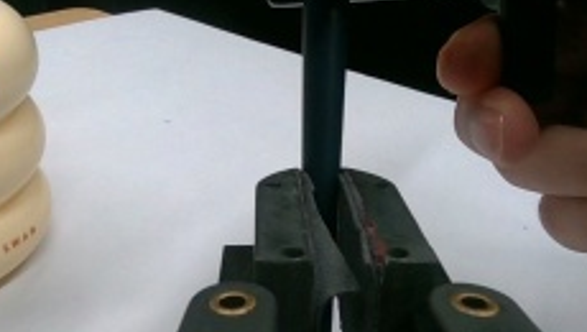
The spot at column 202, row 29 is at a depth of 540 mm.
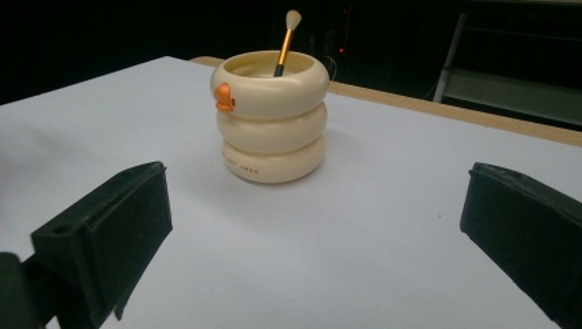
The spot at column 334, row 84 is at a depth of 540 mm.
